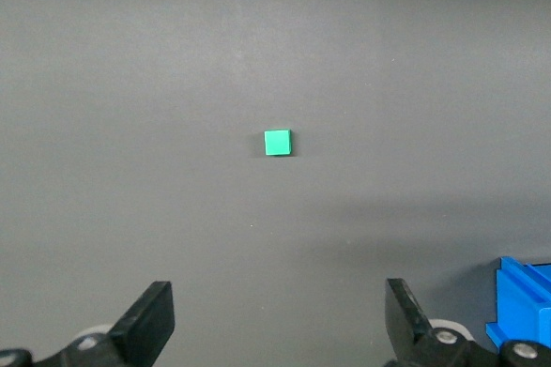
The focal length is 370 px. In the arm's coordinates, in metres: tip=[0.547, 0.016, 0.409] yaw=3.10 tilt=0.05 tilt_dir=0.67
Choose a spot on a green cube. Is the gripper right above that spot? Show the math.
Green cube: at (278, 139)
Where the gripper would land: (307, 174)
Offset right in the image: about -0.041 m
Offset up in the image: about 0.056 m
Image right, in the arm's axes = (cos(yaw), sin(yaw)) = (cos(3.10), sin(3.10)) = (-0.999, 0.042)
Image up, in the arm's axes = (-sin(yaw), cos(yaw)) = (-0.042, -0.999)
Move = offset right * image right + offset up * image up = -0.041 * (-0.999, 0.042) + 0.056 * (-0.042, -0.999) = (0.039, -0.058) m
Target = tip + move = (0.547, 0.016) + (0.039, -0.058) = (0.586, -0.042) m
Length of the move = sqrt(0.039^2 + (-0.058)^2) = 0.070 m
Lined up (within 0.02 m)? 0.070 >= 0.02, so no
